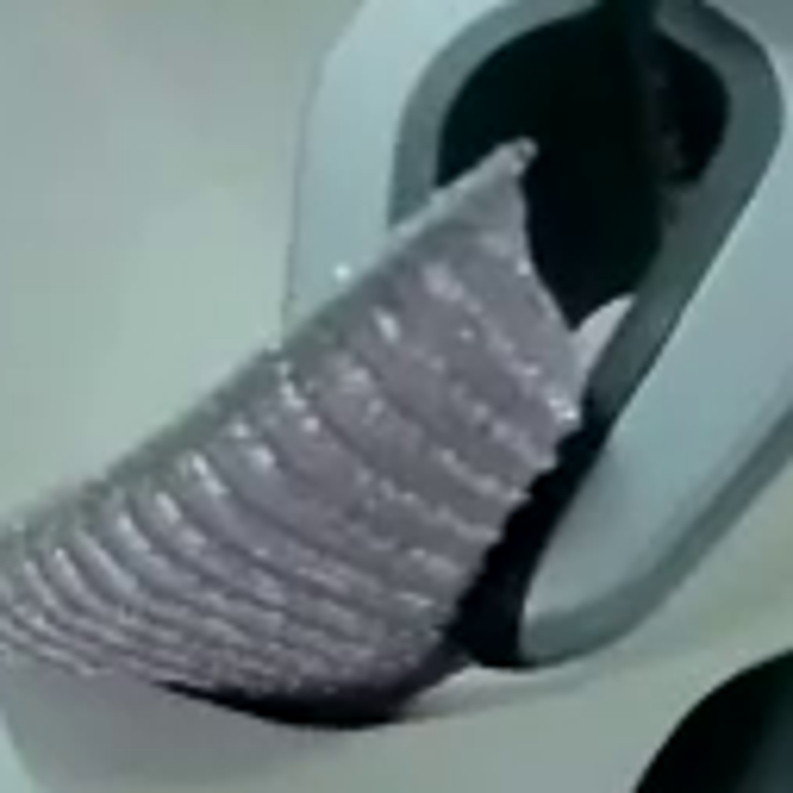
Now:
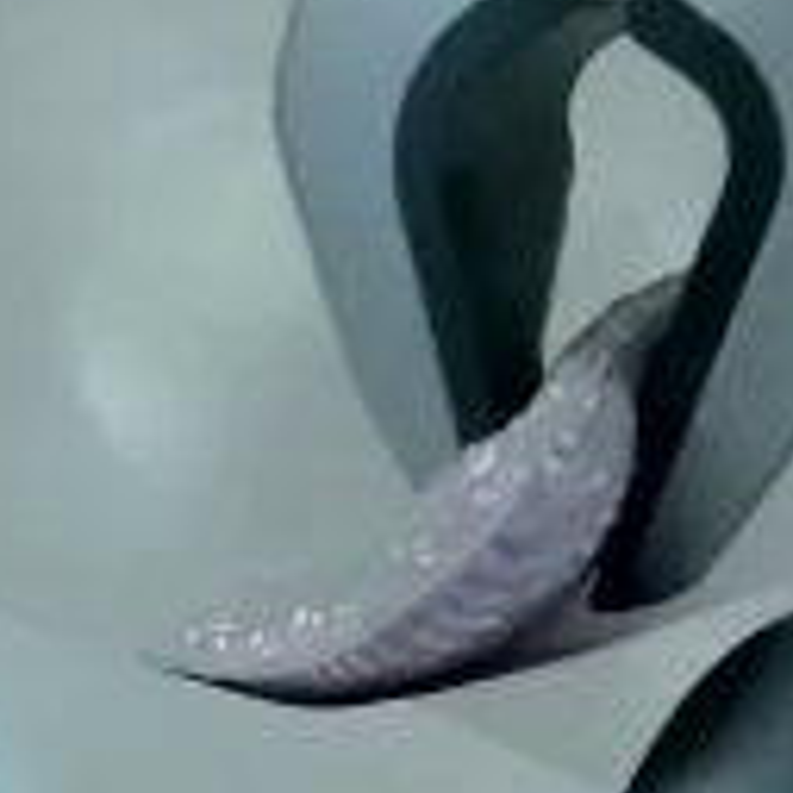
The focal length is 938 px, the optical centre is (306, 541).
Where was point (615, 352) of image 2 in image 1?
moved
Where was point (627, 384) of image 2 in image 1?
moved
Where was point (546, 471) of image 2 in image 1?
moved
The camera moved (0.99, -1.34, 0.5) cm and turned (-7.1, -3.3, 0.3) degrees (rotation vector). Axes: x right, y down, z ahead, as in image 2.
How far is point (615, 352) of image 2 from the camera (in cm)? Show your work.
Match in image 1: it moved, so can't triangulate
Depth by eye ≈ 14.0 cm
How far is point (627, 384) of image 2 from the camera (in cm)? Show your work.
Match in image 1: it moved, so can't triangulate
Depth by eye ≈ 13.7 cm
